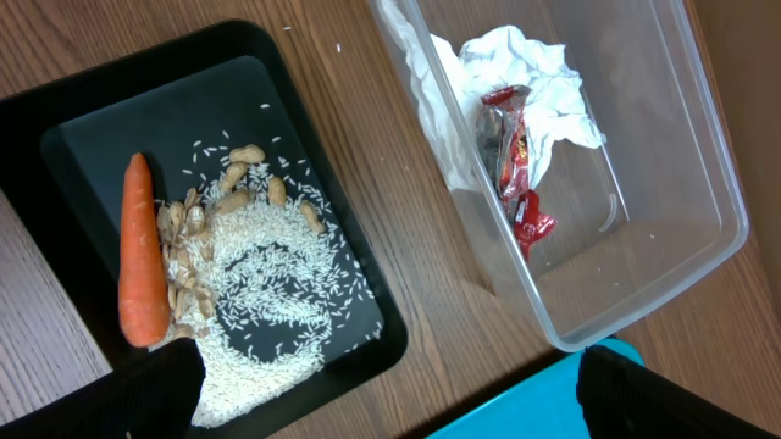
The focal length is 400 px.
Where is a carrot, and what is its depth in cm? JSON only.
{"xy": [144, 311], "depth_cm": 26.8}
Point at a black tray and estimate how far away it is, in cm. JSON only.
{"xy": [75, 237], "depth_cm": 27.4}
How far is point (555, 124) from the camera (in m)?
0.326
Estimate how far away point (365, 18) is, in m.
0.319
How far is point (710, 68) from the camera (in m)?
0.411
